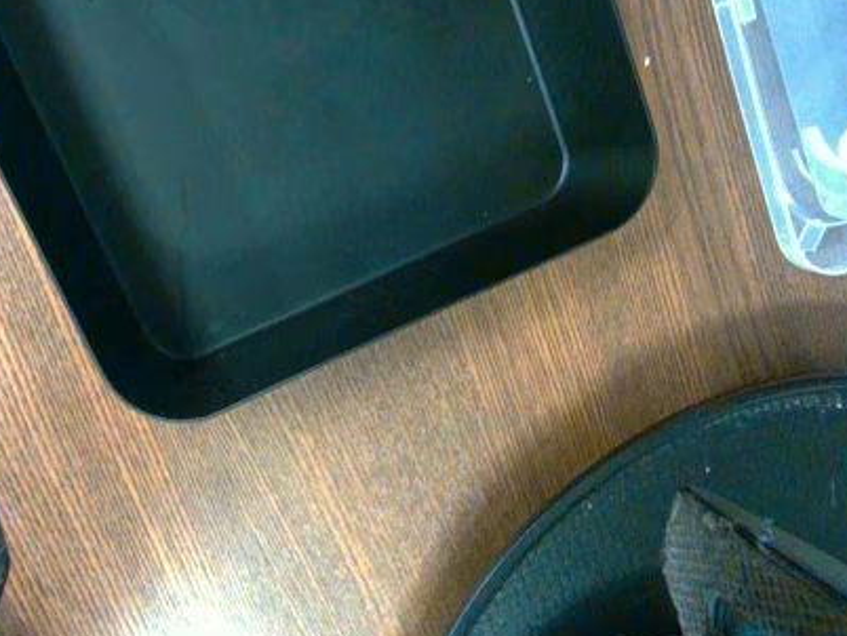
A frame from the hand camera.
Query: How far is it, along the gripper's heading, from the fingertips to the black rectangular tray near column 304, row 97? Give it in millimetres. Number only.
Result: 171
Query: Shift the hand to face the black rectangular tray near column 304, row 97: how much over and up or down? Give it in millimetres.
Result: 13 left, 27 up
